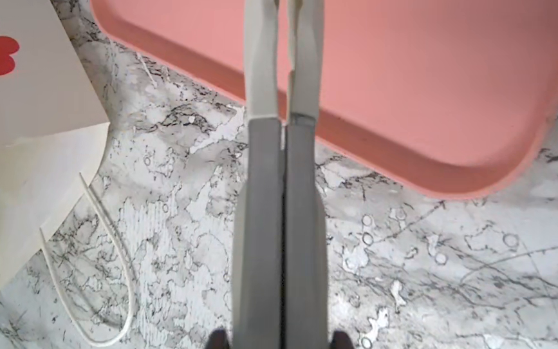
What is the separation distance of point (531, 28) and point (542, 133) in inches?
1.47

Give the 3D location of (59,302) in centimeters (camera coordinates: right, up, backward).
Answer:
(-17.4, -9.2, -36.4)

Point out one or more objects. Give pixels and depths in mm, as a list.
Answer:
- pink tray [457,22]: 166 mm

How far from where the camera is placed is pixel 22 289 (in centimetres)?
39.4

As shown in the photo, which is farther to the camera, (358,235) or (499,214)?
(358,235)

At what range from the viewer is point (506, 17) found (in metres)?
0.16

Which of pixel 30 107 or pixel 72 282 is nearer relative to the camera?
pixel 30 107

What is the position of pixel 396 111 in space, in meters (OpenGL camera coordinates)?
(0.051, 0.027, -0.186)

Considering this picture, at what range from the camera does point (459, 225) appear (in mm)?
183

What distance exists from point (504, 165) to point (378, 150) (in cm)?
5.0

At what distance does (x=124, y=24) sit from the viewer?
26.8cm

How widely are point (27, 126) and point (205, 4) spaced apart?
0.12 m

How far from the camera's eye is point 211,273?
266 mm

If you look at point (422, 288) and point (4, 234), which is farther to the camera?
point (4, 234)

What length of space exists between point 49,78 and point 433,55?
23.1 cm

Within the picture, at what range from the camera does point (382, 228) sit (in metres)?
0.20

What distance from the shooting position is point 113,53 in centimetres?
28.6

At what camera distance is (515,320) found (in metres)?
0.18
